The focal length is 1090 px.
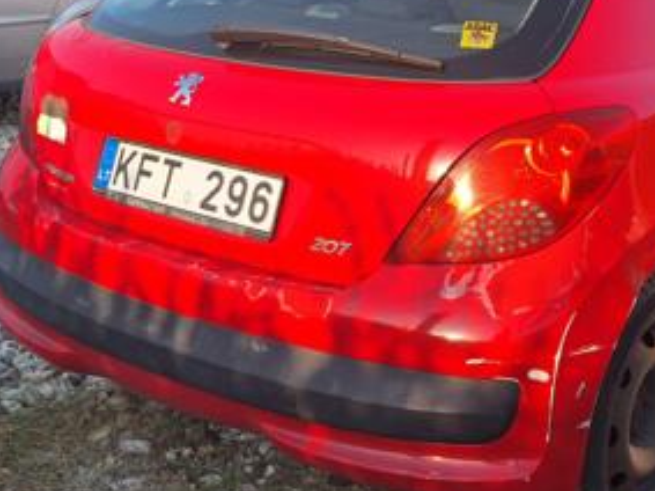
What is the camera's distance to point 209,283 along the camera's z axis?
2357 millimetres

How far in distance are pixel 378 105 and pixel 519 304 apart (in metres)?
0.49

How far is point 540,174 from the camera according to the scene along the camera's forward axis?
2083mm

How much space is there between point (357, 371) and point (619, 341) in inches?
21.4

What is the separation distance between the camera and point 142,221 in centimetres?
251

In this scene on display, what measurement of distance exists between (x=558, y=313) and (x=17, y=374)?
2.11 metres

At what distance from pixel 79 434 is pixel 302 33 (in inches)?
56.8

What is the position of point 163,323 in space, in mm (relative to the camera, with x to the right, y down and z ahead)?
(-344, 164, 2442)

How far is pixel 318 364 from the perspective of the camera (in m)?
2.22

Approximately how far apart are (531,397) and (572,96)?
61cm

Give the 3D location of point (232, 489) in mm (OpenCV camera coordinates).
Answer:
(-235, 627, 2923)

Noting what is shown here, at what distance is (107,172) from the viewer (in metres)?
2.58

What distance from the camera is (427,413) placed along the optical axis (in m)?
2.13

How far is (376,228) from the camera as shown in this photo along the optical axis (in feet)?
7.10

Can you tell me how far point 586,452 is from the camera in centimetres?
225

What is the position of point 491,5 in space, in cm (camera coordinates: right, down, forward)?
(36, -53, 235)

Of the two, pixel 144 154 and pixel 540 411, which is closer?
pixel 540 411

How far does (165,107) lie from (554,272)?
94 cm

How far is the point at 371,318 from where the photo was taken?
215cm
